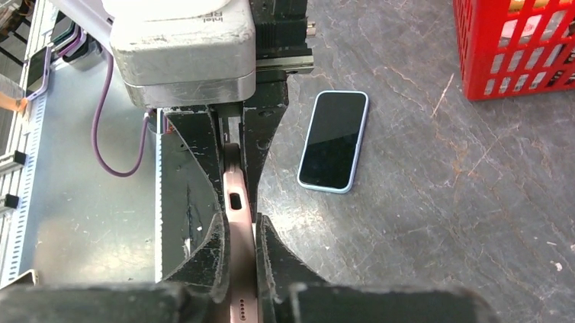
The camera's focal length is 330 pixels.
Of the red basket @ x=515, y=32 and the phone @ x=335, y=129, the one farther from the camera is the phone.
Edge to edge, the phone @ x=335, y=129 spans 7 centimetres.
